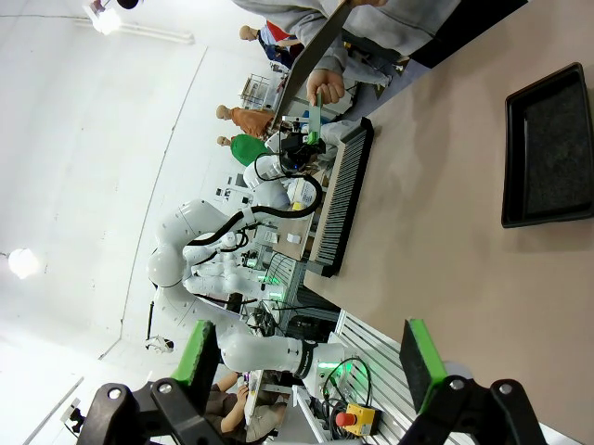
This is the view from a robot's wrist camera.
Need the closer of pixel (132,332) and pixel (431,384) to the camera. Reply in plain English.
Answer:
Should be pixel (431,384).
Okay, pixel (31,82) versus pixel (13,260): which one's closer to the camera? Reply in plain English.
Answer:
Looks like pixel (13,260).
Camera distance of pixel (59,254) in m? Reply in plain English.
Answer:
Around 4.6 metres.
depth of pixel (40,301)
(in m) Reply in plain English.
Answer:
Somewhere near 4.5 metres.
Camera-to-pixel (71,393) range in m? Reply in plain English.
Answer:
Its depth is about 2.9 metres.
